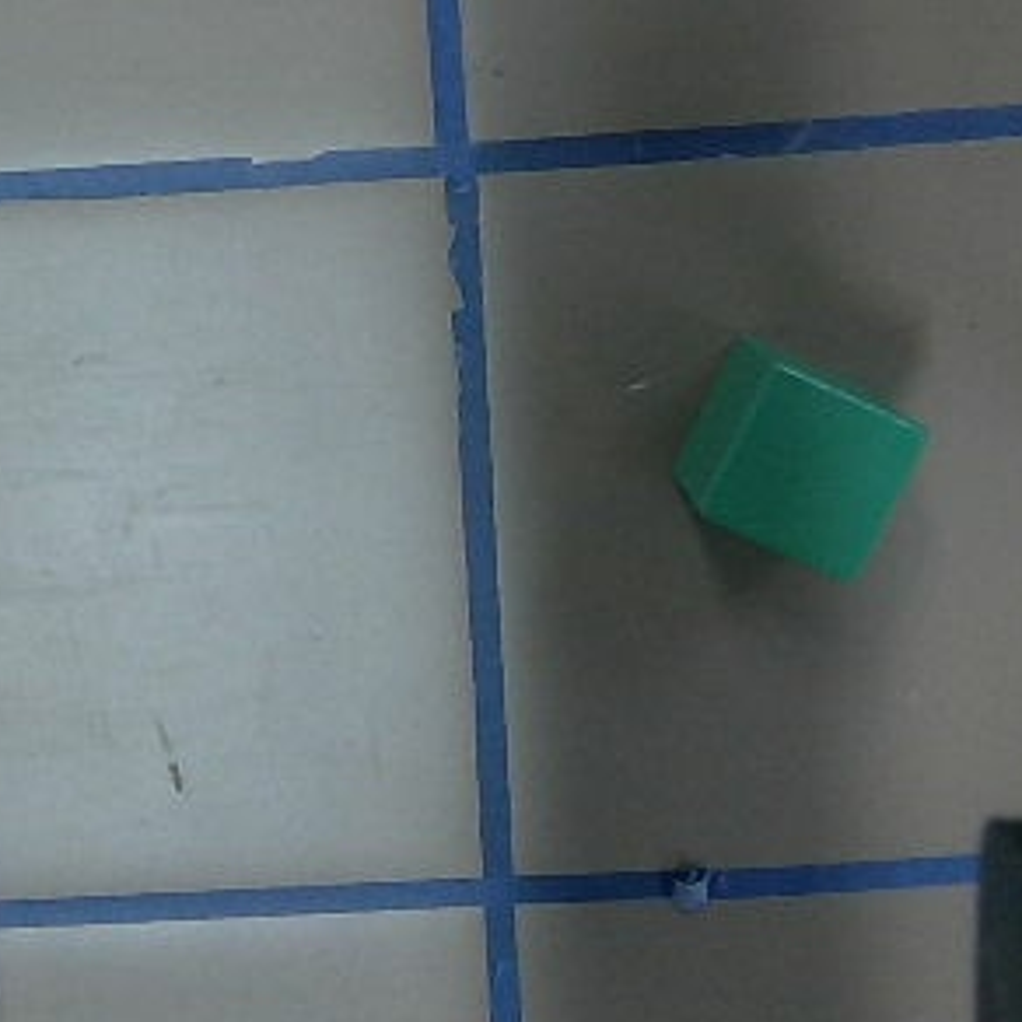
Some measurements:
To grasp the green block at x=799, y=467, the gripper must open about six centimetres.
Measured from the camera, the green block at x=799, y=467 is forty-seven centimetres away.
